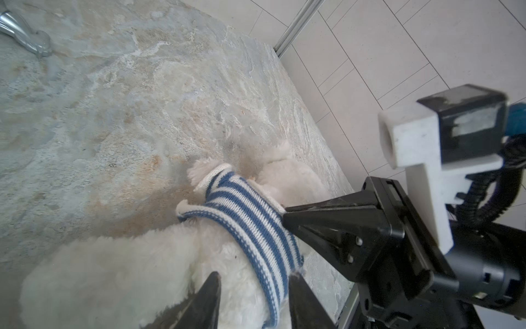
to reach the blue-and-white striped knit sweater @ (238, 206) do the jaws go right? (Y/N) N.
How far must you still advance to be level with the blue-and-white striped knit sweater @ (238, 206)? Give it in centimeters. 7.8 cm.
